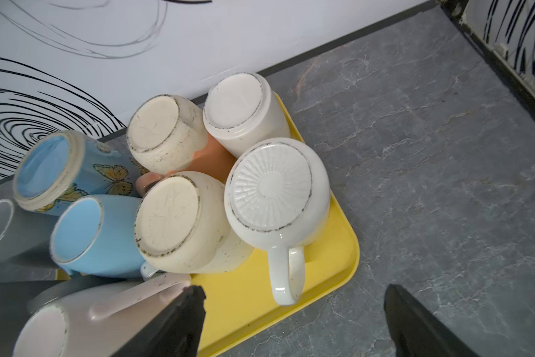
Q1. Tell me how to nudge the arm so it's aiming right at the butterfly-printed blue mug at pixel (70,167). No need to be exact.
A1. left by 215 mm; up by 1 mm

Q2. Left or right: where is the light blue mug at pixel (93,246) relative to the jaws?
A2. left

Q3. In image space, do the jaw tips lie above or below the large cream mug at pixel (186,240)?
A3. below

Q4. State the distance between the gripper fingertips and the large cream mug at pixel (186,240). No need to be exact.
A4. ~112 mm

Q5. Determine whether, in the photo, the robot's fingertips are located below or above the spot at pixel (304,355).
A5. above

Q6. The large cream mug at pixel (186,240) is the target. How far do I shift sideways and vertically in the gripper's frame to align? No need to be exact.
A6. left by 84 mm; down by 31 mm

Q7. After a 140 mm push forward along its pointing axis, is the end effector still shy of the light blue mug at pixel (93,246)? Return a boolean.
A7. false

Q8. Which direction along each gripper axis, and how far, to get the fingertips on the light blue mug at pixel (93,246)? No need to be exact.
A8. left by 167 mm; down by 43 mm; forward by 74 mm

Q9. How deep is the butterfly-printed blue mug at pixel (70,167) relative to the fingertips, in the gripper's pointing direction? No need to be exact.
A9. ~128 mm

